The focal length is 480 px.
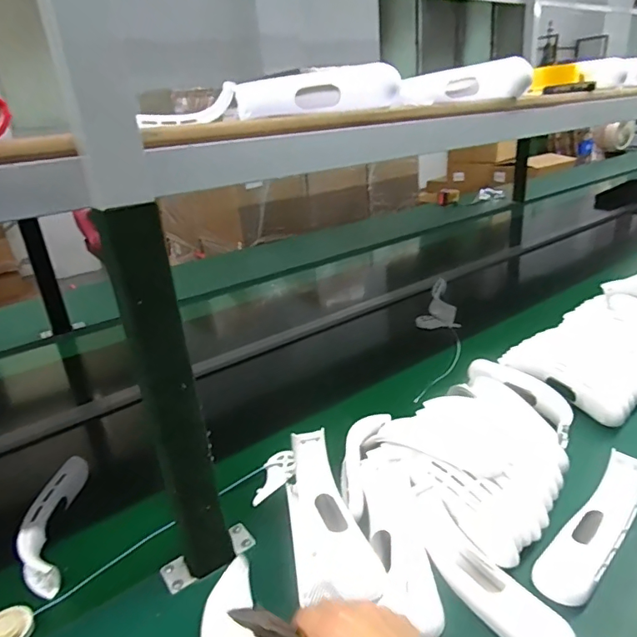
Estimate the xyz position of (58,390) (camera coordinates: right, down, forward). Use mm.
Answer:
(-712, 198, 1308)

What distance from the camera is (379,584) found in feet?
1.496

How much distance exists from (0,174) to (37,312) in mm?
1391

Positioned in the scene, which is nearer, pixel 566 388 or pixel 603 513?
pixel 603 513

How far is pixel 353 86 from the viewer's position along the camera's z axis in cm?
58.8

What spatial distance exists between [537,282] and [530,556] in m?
2.341

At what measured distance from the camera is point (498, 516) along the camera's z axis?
1.666ft

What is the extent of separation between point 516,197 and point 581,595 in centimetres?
219.4

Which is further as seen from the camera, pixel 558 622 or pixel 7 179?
pixel 558 622

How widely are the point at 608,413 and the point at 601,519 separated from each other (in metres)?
0.203

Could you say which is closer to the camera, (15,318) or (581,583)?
(581,583)

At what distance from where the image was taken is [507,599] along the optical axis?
0.450 metres

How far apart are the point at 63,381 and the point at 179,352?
3.478 feet

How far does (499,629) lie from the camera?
0.431 metres

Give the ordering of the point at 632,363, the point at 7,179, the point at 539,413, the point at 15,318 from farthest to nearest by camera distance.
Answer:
the point at 15,318
the point at 632,363
the point at 539,413
the point at 7,179

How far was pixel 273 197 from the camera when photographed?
2.145m

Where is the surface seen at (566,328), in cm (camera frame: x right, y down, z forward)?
(47.7, 1.8, 91.7)

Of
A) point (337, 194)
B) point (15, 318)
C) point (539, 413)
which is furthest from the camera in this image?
point (337, 194)

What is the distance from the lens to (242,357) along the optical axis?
104.3cm

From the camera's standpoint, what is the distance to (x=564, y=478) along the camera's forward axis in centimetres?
59.0

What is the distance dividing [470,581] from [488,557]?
0.111 feet

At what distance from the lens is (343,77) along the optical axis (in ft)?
1.967

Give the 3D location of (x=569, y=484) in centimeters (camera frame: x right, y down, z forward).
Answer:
(30.5, 20.3, 58.1)
